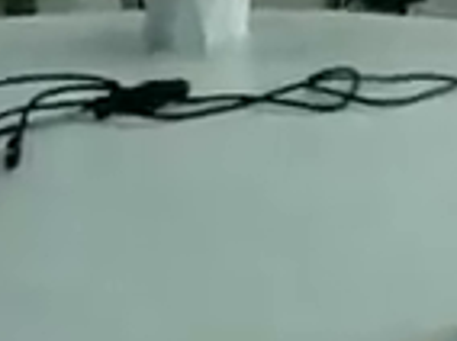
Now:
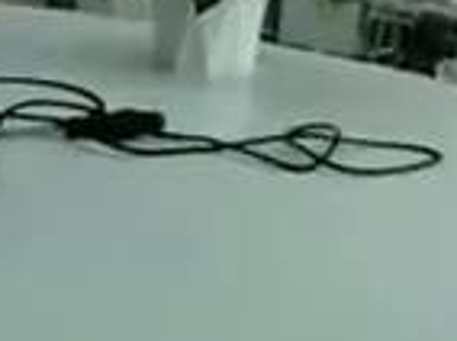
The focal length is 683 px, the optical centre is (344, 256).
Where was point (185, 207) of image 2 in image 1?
[235, 157]
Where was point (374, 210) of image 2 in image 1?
[411, 133]
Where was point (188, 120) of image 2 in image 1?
[209, 83]
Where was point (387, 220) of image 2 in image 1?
[430, 140]
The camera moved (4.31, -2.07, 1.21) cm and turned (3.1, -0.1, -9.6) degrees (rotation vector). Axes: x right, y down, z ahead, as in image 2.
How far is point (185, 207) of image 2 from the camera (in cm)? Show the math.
Match in image 1: (235, 157)
Lens distortion: small
Without the rotation = (235, 157) rotated by (-3.1, 0.1, 9.6) degrees = (252, 178)
Shift in x = 252 - 185 = 67 px
Pixels from centre = 252 - 344 = -92 px
Depth = (focal length × move right - pixels from centre × move ahead) / shift = (683 × 4.31 - (-92) × 1.21) / 67 = (2943.73 - (-111.32)) / 67 = 3055.05 / 67 = 45.6 cm
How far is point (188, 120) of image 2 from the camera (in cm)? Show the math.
Match in image 1: (209, 83)
Lens distortion: too large to triangulate
Estimated depth ≈ 63.8 cm
